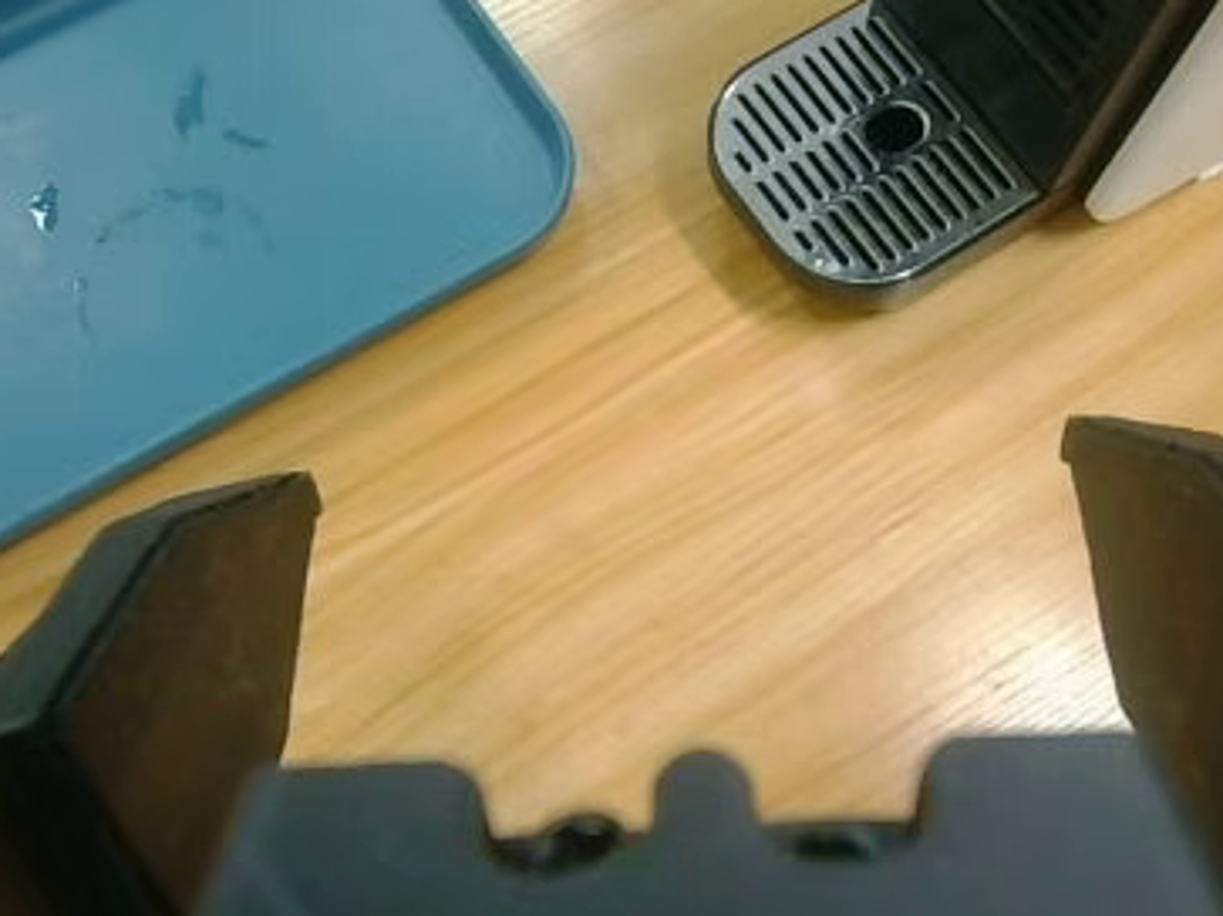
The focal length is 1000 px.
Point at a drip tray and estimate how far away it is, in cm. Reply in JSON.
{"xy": [850, 156], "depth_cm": 29.0}
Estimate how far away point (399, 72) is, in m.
0.32
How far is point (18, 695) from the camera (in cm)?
7.5
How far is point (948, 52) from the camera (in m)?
0.29
